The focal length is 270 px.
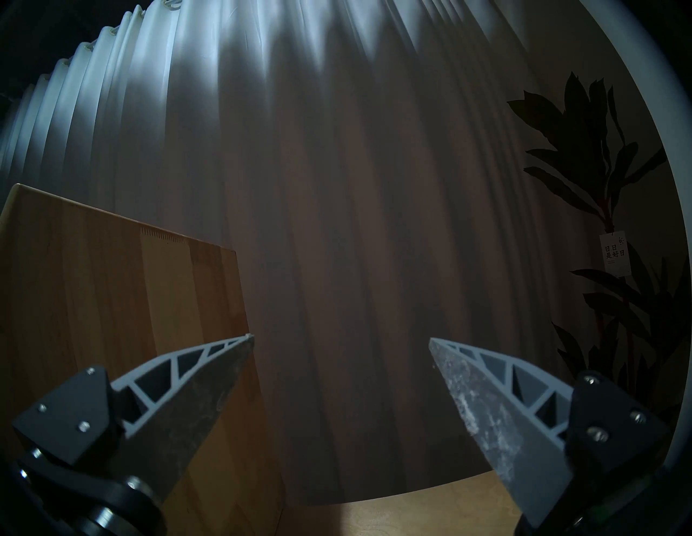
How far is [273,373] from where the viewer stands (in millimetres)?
831

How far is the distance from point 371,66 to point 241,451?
3.986 feet

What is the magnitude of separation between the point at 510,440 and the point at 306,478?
100.0 cm

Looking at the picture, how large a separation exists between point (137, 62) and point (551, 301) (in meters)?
1.988

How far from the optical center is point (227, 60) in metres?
0.948

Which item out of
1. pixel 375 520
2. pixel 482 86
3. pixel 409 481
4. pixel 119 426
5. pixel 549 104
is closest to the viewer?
pixel 119 426

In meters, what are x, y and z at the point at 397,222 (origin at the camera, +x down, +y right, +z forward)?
(-0.144, 0.184, 0.867)

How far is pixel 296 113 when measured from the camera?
0.920 metres

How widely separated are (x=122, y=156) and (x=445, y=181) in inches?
49.05

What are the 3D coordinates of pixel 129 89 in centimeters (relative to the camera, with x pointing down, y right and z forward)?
(-77.6, -93.6, 92.6)

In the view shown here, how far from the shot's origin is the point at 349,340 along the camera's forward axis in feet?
2.740

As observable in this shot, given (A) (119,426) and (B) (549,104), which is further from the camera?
(B) (549,104)

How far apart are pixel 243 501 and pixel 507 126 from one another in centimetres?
123.3

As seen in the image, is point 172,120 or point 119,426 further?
point 172,120

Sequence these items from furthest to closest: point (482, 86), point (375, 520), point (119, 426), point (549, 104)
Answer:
point (482, 86), point (549, 104), point (375, 520), point (119, 426)

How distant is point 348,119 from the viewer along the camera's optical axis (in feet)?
2.969

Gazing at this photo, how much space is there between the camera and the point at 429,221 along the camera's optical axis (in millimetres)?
858

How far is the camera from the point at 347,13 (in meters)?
0.967

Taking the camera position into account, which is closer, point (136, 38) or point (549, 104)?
point (549, 104)

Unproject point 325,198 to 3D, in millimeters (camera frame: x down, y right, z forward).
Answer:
(-228, -56, 883)

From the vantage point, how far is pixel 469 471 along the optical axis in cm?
78.7

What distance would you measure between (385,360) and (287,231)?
1.748ft

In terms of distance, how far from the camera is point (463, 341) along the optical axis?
817mm
